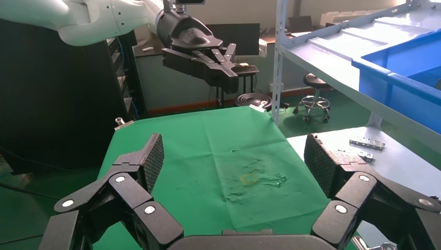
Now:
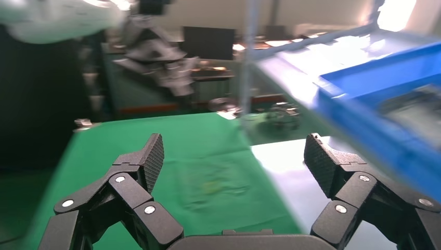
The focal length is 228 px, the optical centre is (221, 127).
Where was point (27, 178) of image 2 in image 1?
[70, 176]
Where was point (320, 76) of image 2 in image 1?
[361, 58]
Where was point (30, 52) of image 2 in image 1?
[69, 59]
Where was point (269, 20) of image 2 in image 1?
[293, 11]
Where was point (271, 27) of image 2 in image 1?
[295, 18]
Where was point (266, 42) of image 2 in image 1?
[292, 34]
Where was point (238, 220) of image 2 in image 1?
[279, 210]
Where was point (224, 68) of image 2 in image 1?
[248, 64]
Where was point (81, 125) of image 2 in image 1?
[121, 124]
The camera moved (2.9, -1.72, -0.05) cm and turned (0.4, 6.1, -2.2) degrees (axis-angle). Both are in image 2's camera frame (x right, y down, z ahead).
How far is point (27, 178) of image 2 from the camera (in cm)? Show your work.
In image 1: (70, 176)
Lens distortion: small
Corrected for the turn = (70, 176) rotated by (-0.4, -6.1, 2.2) degrees = (30, 175)
Parallax in x = 30 - 27 = 3 px, too small to triangulate
Depth by eye ~ 169.9 cm
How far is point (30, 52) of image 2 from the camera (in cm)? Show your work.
In image 1: (69, 59)
Lens distortion: small
Corrected for the turn = (69, 59) rotated by (-0.4, -6.1, 2.2) degrees = (35, 49)
Parallax in x = 35 - 30 = 5 px, too small to triangulate
Depth by eye ~ 131.9 cm
